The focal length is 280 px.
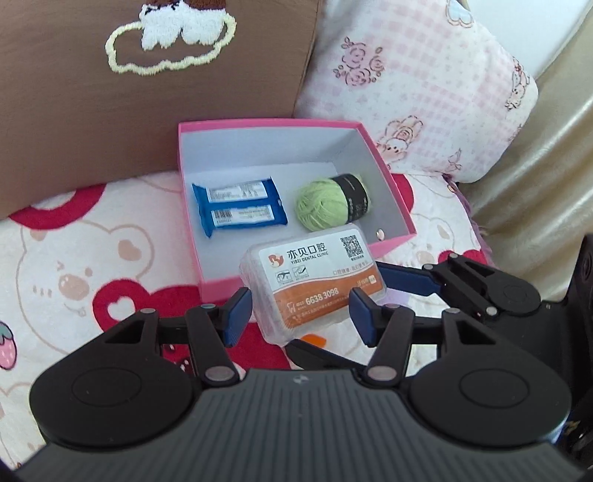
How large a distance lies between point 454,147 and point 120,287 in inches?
27.58

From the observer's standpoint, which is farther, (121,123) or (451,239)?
(451,239)

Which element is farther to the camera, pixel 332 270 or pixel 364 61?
pixel 364 61

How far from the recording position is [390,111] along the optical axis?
429mm

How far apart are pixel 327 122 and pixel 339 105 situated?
4.1 cm

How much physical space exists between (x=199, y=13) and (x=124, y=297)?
35.4cm

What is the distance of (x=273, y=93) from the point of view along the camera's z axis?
34.5cm

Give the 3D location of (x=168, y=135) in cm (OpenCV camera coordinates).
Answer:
(-17.1, -12.2, 31.9)

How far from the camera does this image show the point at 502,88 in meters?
0.419

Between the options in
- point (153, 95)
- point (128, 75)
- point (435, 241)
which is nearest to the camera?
point (128, 75)

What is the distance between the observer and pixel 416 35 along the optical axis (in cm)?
31.4

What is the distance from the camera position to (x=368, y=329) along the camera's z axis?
4.14 inches

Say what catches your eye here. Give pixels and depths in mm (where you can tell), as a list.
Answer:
- green yarn ball (332,202): 383 mm
- pink checked pillow (419,82): 392 mm
- pink cardboard box (393,193): 393 mm
- clear plastic floss-pick box (315,282)

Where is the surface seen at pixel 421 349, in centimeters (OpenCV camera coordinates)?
(20.4, 20.2, 39.7)

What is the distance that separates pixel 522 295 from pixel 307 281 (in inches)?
5.62

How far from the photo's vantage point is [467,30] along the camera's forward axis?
313mm

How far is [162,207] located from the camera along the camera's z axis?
365 mm

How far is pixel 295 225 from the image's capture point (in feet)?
1.394
